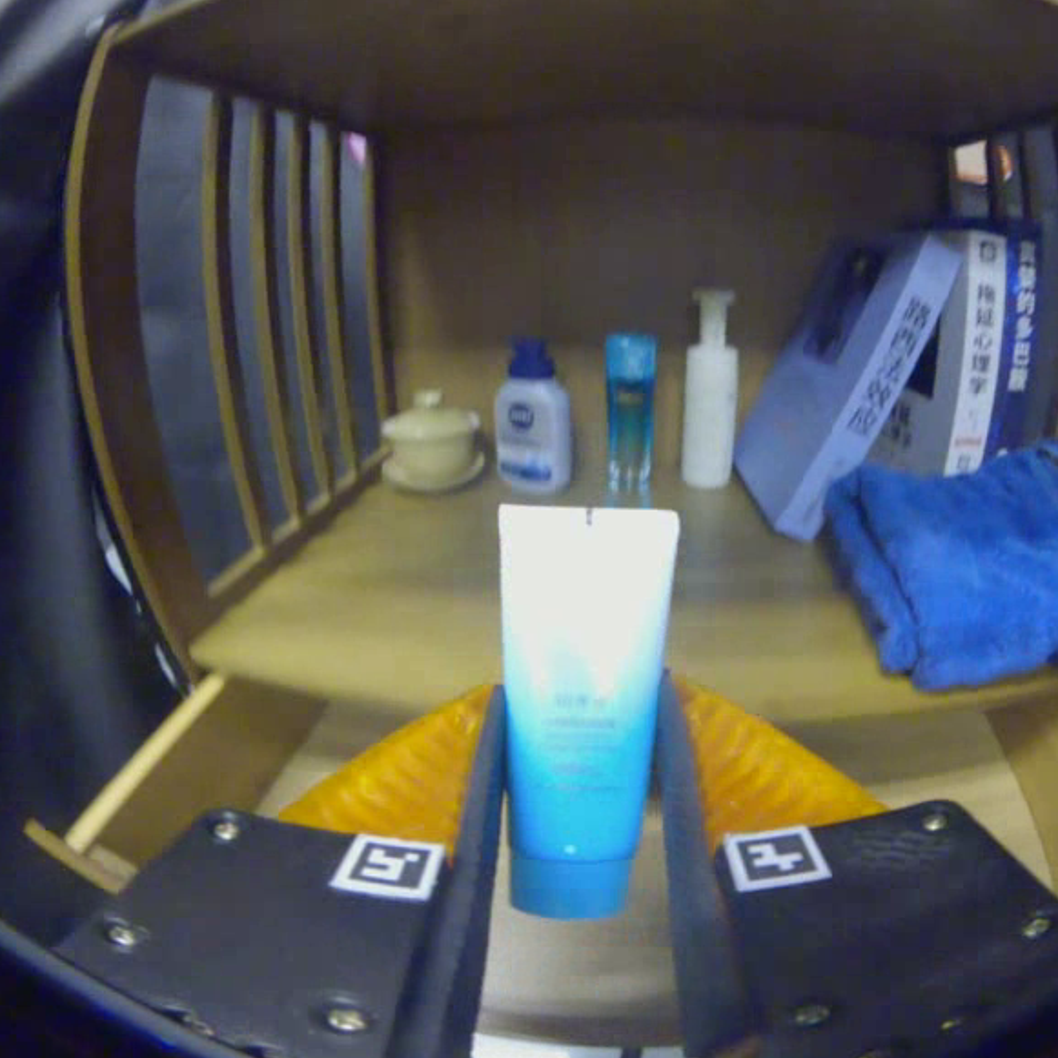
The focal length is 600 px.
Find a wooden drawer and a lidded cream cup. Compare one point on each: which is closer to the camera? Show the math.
Wooden drawer: pixel (179, 776), depth ≈ 21.1 cm
Lidded cream cup: pixel (434, 439), depth ≈ 46.5 cm
Comparison: 21.1 < 46.5
Answer: wooden drawer
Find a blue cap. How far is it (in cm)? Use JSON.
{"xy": [530, 363], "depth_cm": 45.0}
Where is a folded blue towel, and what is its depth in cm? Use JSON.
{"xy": [984, 567], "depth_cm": 23.6}
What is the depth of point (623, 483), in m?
0.49
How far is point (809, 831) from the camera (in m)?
0.06
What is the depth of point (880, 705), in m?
0.23
